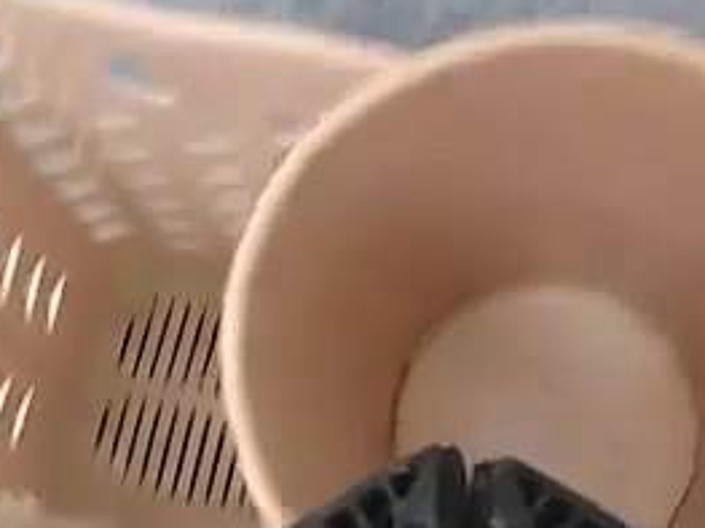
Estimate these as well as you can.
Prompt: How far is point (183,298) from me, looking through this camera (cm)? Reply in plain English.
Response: The distance from the camera to point (183,298) is 30.3 cm.

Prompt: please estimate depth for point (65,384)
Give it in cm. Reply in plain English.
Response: Point (65,384) sits 29.1 cm from the camera.

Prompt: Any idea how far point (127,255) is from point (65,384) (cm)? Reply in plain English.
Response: The Euclidean distance from point (127,255) to point (65,384) measures 3.2 cm.

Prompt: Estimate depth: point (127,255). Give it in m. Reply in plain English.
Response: Looking through the camera, point (127,255) is about 0.289 m away.

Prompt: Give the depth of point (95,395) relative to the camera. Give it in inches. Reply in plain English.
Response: Point (95,395) appears at a camera distance of 11.7 in.

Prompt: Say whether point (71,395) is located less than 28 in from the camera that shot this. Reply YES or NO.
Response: YES

